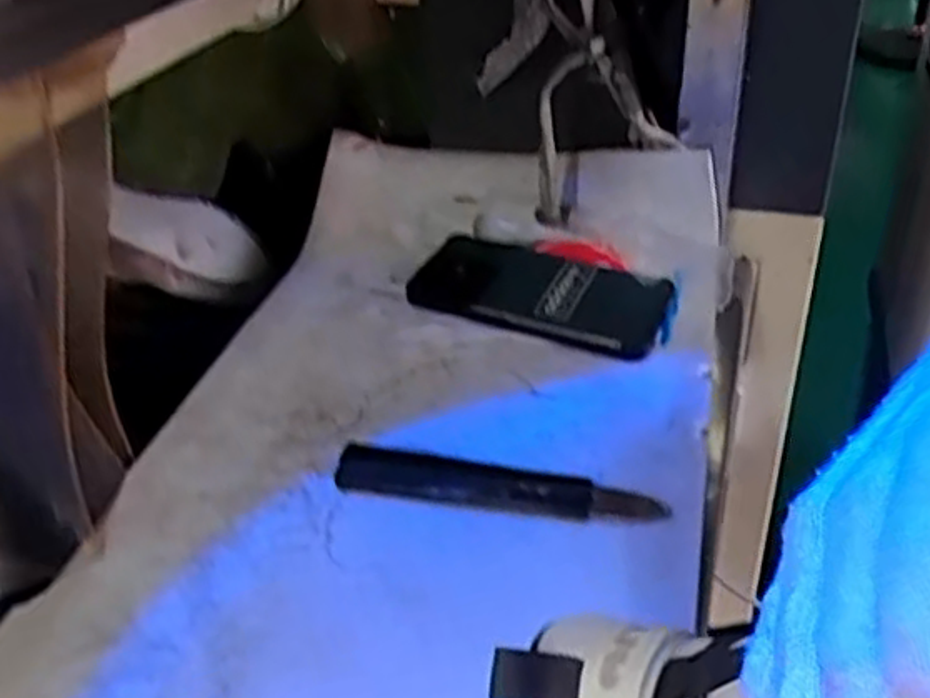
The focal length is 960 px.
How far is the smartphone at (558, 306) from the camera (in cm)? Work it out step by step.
Opposite edges: (421, 266), (669, 326)
True span across the line of sight ≈ 16.6 cm
Apparent span = sqrt((669 - 421)^2 + (326 - 266)^2) = 255 px
Distance = focal length * true span / apparent span = 960 * 16.6 / 255 = 62.5 cm
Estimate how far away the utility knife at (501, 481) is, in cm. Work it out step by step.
Opposite edges: (336, 464), (671, 513)
True span across the line of sight ≈ 17.1 cm
Apparent span = sqrt((671 - 336)^2 + (513 - 464)^2) = 339 px
Distance = focal length * true span / apparent span = 960 * 17.1 / 339 = 48.4 cm
